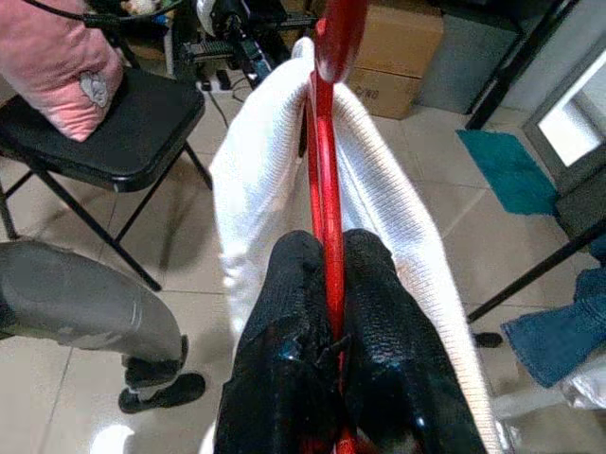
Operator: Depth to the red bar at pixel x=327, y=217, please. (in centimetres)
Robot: Depth: 8.1 cm.
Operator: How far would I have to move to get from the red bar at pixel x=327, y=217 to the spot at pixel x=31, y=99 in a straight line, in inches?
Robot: Somewhere around 36.0 in.
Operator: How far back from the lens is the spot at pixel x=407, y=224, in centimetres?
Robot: The camera is 11.9 cm from the spot at pixel x=407, y=224.
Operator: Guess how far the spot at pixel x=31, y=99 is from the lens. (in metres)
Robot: Depth: 0.768 m.
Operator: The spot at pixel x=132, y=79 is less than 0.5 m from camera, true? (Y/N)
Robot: N
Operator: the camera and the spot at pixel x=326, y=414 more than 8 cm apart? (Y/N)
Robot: N
